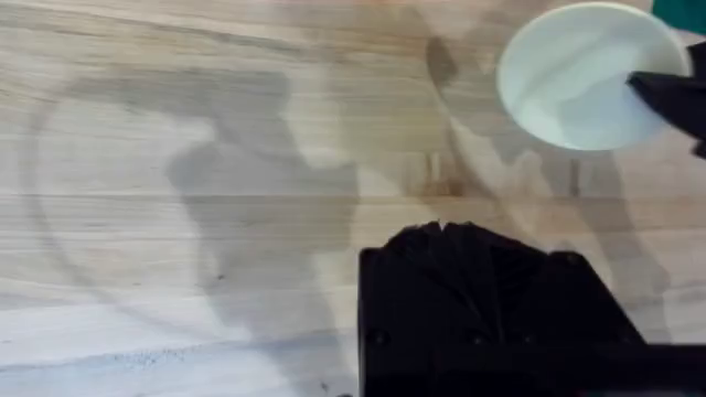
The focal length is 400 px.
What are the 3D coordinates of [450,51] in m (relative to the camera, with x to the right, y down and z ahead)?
(0.101, -0.152, 0.403)

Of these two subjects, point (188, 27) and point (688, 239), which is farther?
point (688, 239)

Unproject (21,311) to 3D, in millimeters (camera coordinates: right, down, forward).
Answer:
(-260, 86, 318)

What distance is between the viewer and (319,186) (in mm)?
381

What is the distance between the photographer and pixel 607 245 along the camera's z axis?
0.516 metres

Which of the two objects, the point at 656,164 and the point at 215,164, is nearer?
the point at 215,164

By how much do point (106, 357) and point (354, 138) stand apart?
0.955 ft

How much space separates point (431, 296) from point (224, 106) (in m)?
0.268

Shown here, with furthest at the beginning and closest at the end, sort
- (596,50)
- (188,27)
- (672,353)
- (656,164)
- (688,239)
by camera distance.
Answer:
(688,239) > (656,164) > (188,27) > (596,50) > (672,353)

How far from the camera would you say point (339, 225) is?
39.3cm

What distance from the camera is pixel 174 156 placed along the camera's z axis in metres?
0.336

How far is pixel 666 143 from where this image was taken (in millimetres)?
524

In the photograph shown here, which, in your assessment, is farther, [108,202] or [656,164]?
[656,164]

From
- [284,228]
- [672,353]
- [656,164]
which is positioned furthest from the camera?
[656,164]

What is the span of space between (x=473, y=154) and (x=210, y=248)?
0.283m

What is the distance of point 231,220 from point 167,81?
4.96 inches

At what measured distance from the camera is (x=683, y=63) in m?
0.284

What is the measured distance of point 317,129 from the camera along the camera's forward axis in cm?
37.1

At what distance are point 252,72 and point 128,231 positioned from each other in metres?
0.169

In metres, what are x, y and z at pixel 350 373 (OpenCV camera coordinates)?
(0.000, 0.180, 0.423)

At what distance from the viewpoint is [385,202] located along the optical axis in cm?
40.6

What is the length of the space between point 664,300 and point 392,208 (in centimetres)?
45.4

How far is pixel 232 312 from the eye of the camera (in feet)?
1.222
